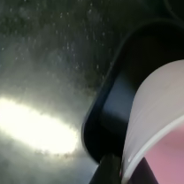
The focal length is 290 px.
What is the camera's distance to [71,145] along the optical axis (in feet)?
0.669

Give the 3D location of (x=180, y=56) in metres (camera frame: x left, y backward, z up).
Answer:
(-0.061, -0.193, 0.025)

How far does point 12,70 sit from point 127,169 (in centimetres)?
13.6

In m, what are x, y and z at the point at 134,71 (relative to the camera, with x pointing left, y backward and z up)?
(-0.030, -0.195, 0.014)

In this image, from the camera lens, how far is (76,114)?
0.658ft

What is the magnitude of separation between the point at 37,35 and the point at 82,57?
33 mm

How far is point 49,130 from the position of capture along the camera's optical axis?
0.665ft

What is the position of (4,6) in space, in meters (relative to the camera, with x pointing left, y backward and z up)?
(0.057, -0.189, 0.056)

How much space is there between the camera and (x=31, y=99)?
199mm

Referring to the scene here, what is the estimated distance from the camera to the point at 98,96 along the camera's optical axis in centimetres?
19.7

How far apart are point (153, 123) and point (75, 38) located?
0.115 meters

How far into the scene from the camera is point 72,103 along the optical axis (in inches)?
7.84

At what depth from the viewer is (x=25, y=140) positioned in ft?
0.669

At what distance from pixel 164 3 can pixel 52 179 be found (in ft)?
0.473

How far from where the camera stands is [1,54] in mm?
194

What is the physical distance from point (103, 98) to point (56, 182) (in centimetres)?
7.0

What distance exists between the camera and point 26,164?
0.677 ft

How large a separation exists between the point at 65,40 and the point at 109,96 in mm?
48
